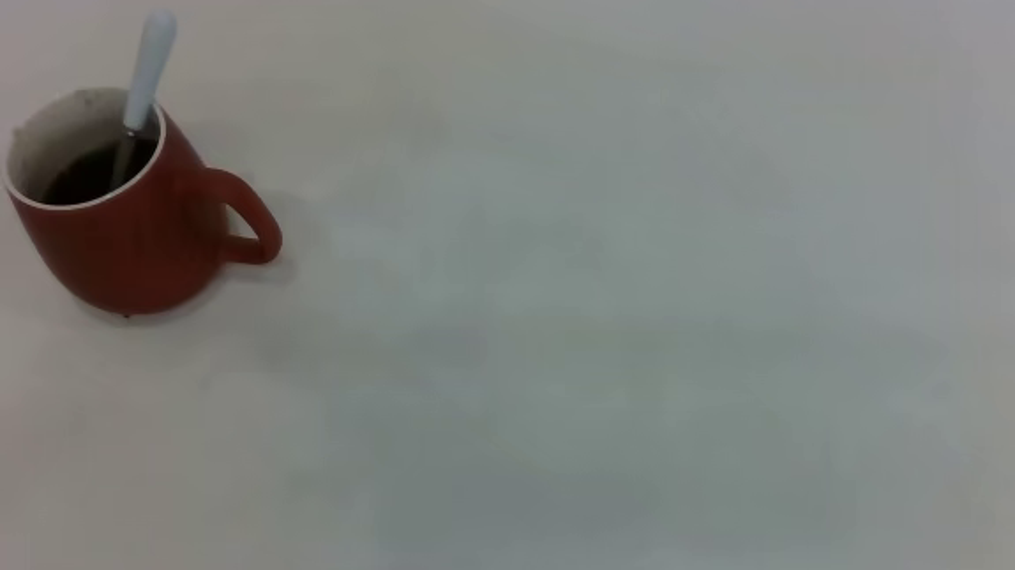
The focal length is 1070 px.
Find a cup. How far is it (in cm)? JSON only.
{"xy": [126, 242], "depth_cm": 51.2}
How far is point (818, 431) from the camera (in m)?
0.526
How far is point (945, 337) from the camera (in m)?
0.550
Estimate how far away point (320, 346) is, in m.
0.556
